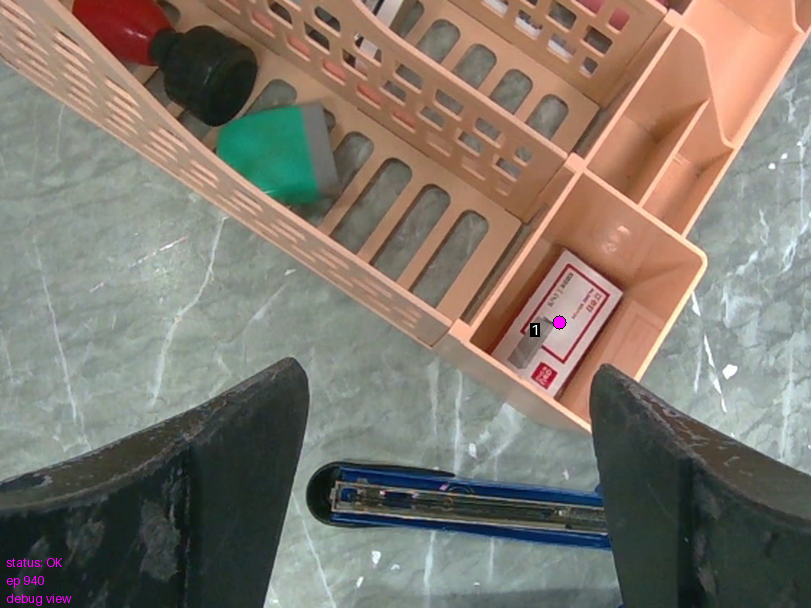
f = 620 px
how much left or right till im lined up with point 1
Right by 5 cm.
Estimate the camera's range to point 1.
31 cm.
